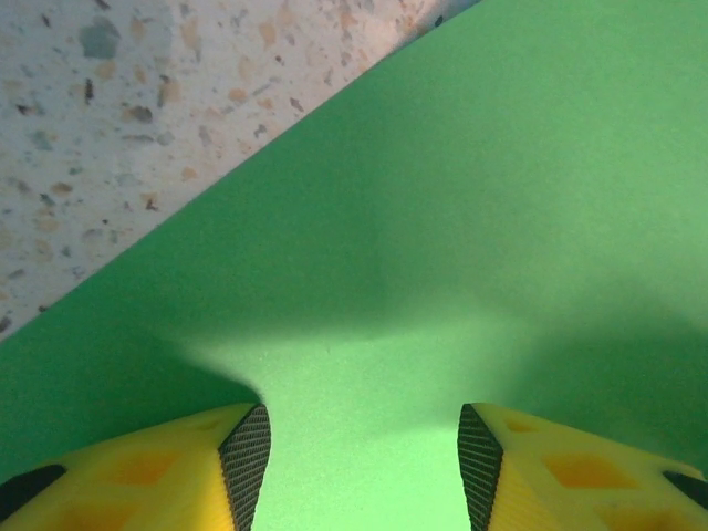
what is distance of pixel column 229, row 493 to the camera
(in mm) 72 mm
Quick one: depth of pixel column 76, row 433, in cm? 7.2 cm
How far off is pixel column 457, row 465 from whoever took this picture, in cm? 12.5 cm
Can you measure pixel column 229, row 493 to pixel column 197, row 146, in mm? 58 mm
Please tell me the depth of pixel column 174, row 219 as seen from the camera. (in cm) 6.8 cm
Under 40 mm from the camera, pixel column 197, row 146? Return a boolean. false
